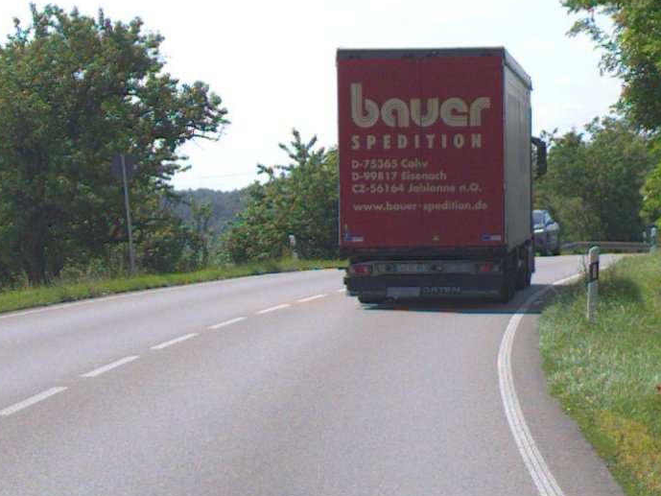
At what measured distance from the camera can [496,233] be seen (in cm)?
4902

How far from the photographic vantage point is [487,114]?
4898 cm

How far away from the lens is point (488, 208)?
49.0 m

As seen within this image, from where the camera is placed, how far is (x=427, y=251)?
173 ft

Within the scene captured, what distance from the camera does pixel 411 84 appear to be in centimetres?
4909

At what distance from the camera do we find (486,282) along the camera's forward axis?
4909 cm

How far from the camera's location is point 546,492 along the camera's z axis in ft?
57.9

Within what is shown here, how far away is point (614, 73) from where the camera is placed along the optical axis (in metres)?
48.9
